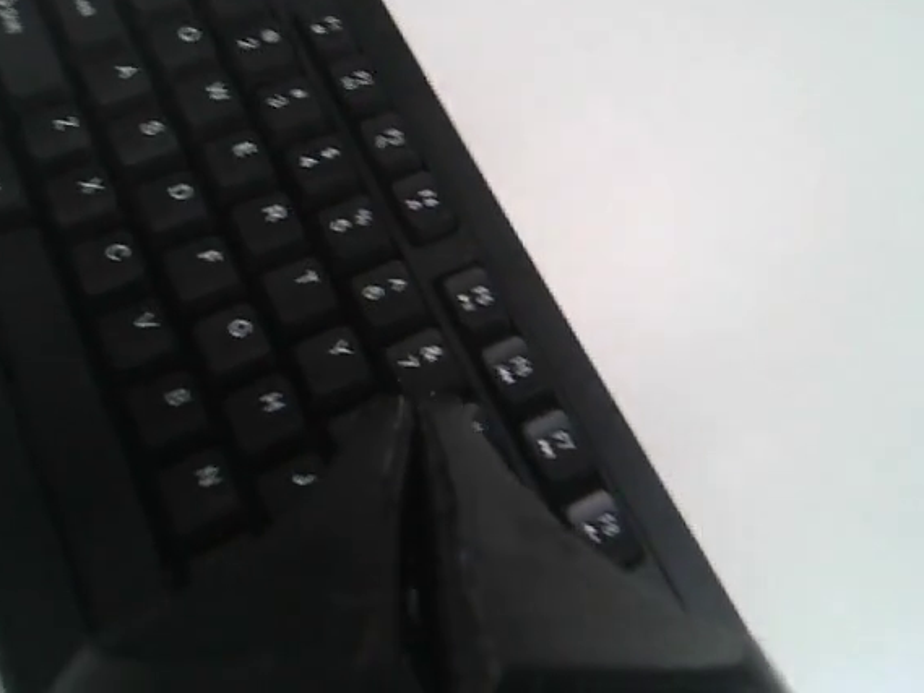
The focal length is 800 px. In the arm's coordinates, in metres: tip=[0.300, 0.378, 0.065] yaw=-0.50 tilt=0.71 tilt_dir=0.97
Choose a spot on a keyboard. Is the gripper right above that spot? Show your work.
Keyboard: at (194, 218)
Going straight down, the gripper lands at: (380, 518)
Error right in the picture ≈ -0.048 m
Error up in the picture ≈ 0.072 m
Picture right, in the arm's axes = (cos(yaw), sin(yaw)) = (cos(-0.50), sin(-0.50)) = (0.878, -0.479)
Picture up, in the arm's axes = (-sin(yaw), cos(yaw)) = (0.479, 0.878)
Move = error right · picture right + error up · picture up = -0.048 · (0.878, -0.479) + 0.072 · (0.479, 0.878) = (-0.008, 0.086) m
New position = tip + move = (0.300, 0.378) + (-0.008, 0.086) = (0.292, 0.464) m
Length of the move = √((-0.008)² + 0.086²) = 0.086 m
Lined up (within 0.02 m)? 0.086 ≥ 0.02, so no
